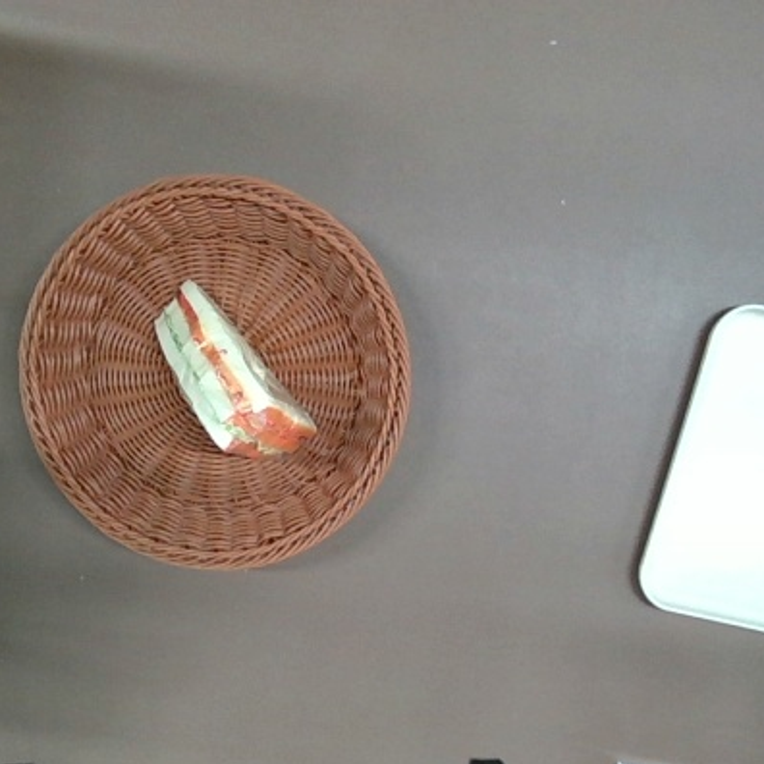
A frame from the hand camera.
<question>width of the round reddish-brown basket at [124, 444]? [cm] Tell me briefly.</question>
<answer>28.7 cm, roughly.</answer>
